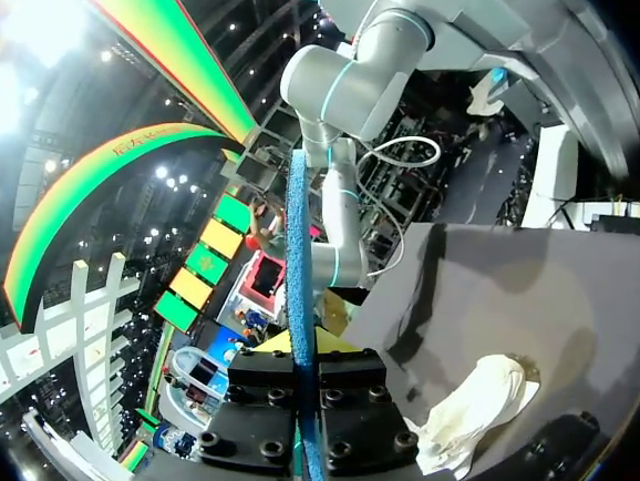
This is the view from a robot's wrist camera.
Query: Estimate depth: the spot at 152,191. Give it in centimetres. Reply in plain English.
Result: The range from the camera to the spot at 152,191 is 456.6 cm.
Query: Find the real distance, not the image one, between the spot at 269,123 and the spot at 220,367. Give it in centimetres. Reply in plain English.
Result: The actual distance between the spot at 269,123 and the spot at 220,367 is close to 609.1 cm.
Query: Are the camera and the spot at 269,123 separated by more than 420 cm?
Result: no
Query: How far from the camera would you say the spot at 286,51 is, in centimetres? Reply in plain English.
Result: The camera is separated from the spot at 286,51 by 554.1 cm.
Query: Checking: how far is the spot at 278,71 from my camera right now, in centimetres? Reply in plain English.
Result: In camera coordinates, the spot at 278,71 has a depth of 597.8 cm.
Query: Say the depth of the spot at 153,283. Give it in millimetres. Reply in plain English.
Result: The spot at 153,283 sits 6040 mm from the camera.
